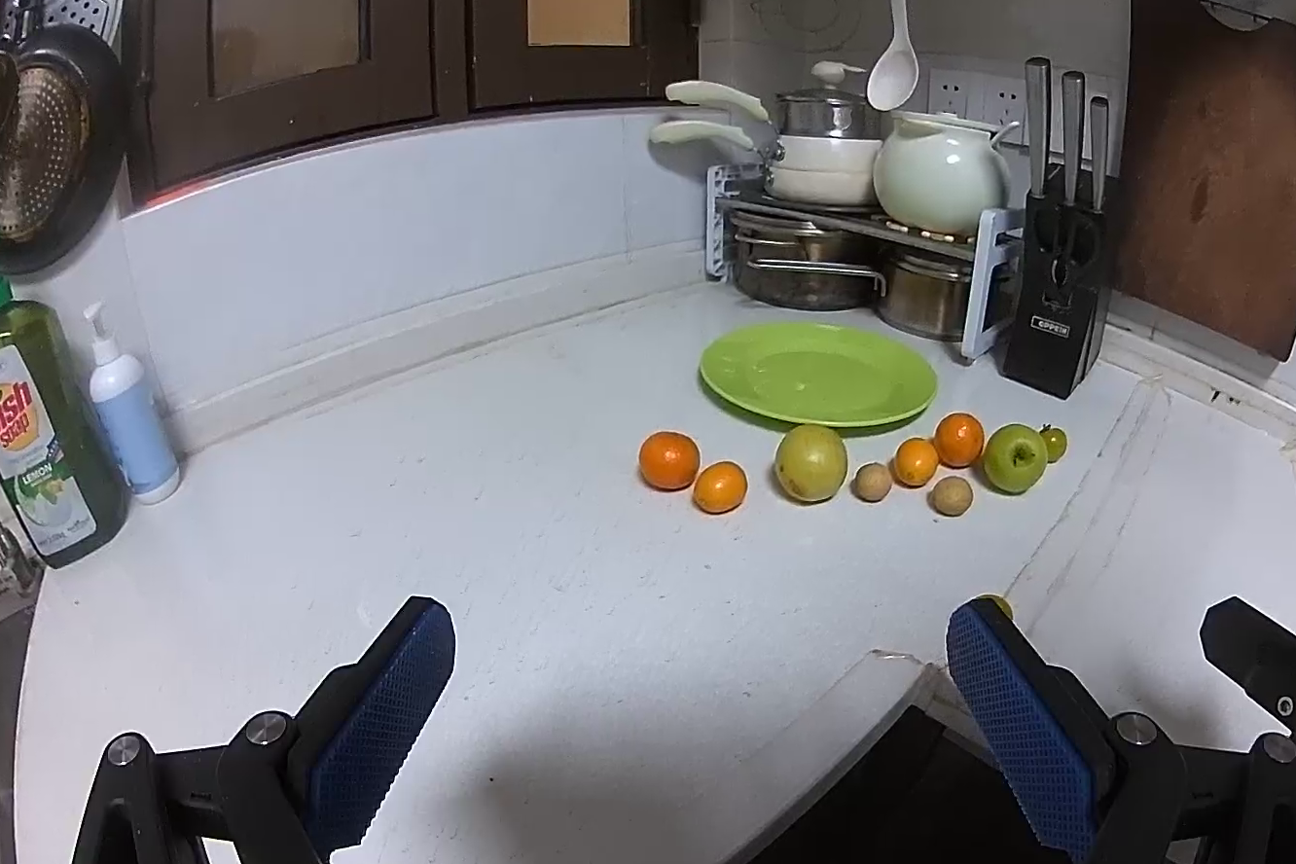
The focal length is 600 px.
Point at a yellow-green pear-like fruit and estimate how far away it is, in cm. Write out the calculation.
Location: (810, 463)
Endpoints: (810, 424), (810, 503)
Apparent span = 503 − 424 = 79 px
Actual span ≈ 5.2 cm
Distance = focal length × actual span / apparent span = 600 × 5.2 / 79 = 39.5 cm
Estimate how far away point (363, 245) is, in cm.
52.6
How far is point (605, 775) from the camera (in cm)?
23.1
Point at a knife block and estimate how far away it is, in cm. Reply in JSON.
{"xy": [1059, 317], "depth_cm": 52.4}
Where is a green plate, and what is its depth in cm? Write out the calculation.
Location: (817, 376)
Endpoints: (699, 363), (937, 386)
Apparent span = √((937 − 699)² + (386 − 363)²) = 239 px
Actual span ≈ 22.3 cm
Distance = focal length × actual span / apparent span = 600 × 22.3 / 239 = 56.0 cm
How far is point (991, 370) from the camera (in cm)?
60.4
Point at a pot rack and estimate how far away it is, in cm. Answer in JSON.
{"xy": [991, 277], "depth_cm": 57.1}
